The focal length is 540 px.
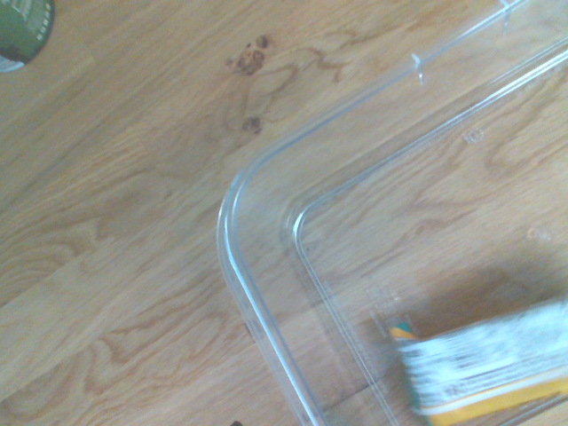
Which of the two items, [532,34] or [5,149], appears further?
[5,149]

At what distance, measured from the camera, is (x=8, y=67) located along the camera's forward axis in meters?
0.35

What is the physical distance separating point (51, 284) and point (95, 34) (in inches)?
6.32

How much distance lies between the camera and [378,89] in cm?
30.4

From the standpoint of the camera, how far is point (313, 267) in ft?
0.99

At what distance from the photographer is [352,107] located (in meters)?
0.31

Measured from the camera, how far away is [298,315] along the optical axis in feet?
0.99

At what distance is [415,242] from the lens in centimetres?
29.2

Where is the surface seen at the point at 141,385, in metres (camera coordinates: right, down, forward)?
(-0.084, 0.104, 0.316)

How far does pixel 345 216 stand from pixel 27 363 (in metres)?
0.21

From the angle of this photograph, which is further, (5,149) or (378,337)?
(5,149)

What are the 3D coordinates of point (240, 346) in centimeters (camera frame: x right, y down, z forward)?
(-2.5, 7.9, 30.7)

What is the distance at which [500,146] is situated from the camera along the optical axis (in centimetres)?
28.8

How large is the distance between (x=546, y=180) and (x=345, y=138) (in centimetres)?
10.7

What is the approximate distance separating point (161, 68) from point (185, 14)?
0.120 feet

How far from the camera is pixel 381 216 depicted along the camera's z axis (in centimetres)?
29.7

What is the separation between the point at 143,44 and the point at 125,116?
47 mm

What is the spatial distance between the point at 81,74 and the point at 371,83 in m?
0.18

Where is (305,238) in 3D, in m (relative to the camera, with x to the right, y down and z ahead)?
(0.012, 0.017, 0.306)

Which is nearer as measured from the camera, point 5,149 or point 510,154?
point 510,154

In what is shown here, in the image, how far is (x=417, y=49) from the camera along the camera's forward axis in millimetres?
302
